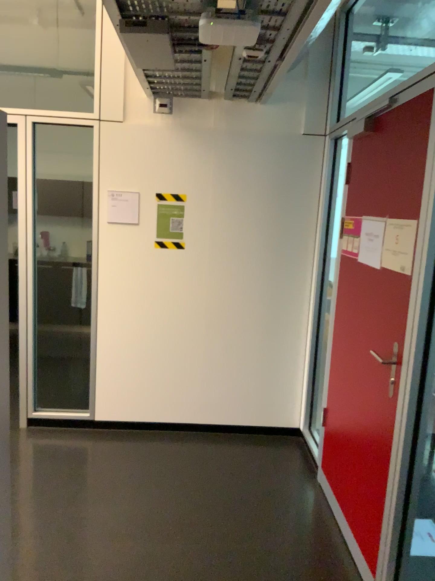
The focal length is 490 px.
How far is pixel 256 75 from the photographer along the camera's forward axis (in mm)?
2545

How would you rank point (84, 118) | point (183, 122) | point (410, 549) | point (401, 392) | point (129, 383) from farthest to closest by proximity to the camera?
point (129, 383)
point (183, 122)
point (84, 118)
point (410, 549)
point (401, 392)

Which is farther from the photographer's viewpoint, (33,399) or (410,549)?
(33,399)

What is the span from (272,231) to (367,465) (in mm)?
1669

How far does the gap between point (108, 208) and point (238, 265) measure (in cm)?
96

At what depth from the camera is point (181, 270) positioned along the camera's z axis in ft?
11.0

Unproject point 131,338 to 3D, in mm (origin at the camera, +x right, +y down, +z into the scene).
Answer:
(-600, 380, 3414)

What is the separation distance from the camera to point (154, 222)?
330 centimetres

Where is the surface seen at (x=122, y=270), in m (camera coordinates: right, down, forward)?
(-0.65, -0.10, 3.34)

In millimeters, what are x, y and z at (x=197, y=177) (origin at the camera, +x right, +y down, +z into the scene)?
(-132, -720, 3268)

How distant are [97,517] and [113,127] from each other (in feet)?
7.67

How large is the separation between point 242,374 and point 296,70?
2.12m

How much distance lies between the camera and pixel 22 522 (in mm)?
2387

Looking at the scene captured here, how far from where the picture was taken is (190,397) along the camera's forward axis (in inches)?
138

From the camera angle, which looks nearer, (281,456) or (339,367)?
(339,367)

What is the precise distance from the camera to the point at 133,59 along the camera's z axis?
2170 millimetres

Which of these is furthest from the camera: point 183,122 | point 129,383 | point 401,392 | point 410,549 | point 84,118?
point 129,383

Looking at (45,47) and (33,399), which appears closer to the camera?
(45,47)

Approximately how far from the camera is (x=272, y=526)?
2.51m

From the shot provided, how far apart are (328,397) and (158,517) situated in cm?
117

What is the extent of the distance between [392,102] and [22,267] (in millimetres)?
2107

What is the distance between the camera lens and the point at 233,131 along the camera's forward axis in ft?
10.6

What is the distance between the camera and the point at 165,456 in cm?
314
